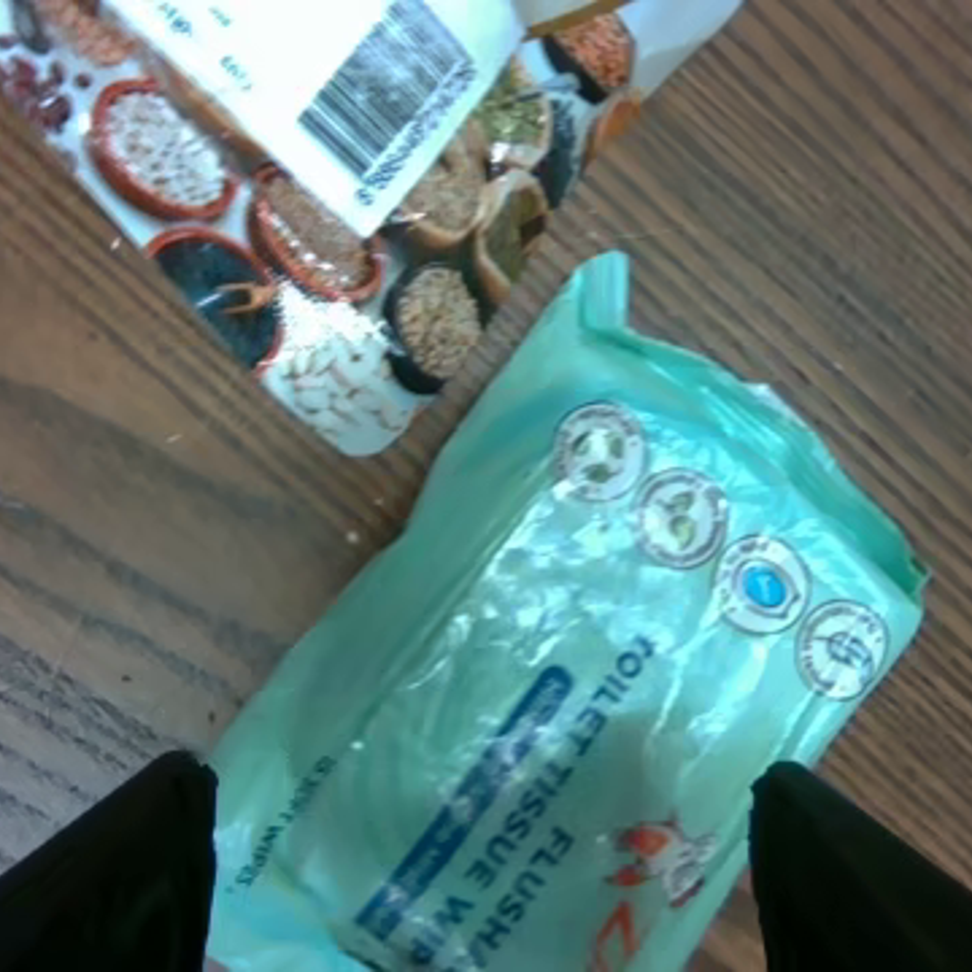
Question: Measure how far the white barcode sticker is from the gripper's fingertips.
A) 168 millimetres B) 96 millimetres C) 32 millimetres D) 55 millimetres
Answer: B

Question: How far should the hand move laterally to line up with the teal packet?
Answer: 16 millimetres to the right

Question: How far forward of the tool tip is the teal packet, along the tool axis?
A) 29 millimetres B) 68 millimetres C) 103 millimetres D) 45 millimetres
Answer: A

